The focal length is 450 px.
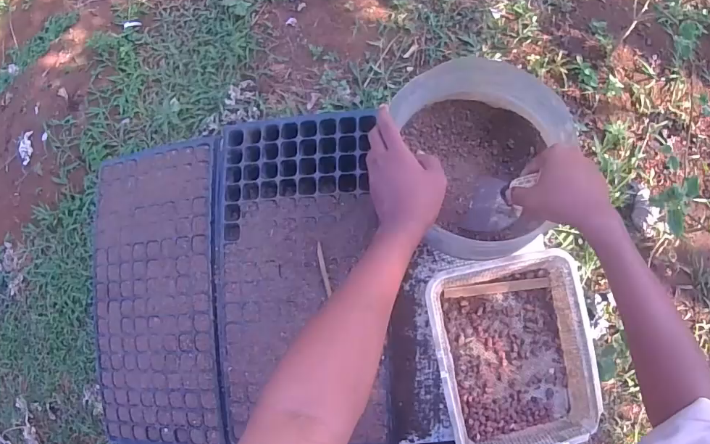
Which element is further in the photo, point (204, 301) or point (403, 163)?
point (204, 301)

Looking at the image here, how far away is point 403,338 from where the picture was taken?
0.661 meters

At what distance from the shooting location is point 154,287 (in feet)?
2.316

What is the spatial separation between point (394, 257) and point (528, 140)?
34.4 cm

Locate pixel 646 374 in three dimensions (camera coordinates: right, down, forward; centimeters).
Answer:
(24.9, 12.5, 30.5)

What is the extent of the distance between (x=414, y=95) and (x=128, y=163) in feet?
1.758

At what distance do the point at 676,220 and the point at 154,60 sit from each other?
1885 mm

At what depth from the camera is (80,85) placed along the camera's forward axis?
1.581m

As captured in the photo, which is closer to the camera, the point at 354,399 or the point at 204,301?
the point at 354,399

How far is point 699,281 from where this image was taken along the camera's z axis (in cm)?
113.7

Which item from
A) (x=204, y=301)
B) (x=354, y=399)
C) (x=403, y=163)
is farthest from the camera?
(x=204, y=301)

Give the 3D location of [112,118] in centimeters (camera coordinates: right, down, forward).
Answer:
(-99.7, -45.2, 159.7)

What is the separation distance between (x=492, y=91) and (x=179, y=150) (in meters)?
0.527

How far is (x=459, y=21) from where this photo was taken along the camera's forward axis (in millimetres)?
1466

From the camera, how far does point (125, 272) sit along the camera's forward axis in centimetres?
71.6

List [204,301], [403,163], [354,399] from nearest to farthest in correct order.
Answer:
[354,399]
[403,163]
[204,301]

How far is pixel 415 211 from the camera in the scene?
0.454 m

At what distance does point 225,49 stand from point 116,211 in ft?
3.518

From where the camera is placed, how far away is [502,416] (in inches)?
23.90

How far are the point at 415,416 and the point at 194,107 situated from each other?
55.43 inches

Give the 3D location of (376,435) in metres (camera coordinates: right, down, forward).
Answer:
(0.027, 0.314, 0.606)

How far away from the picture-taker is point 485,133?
66.9cm
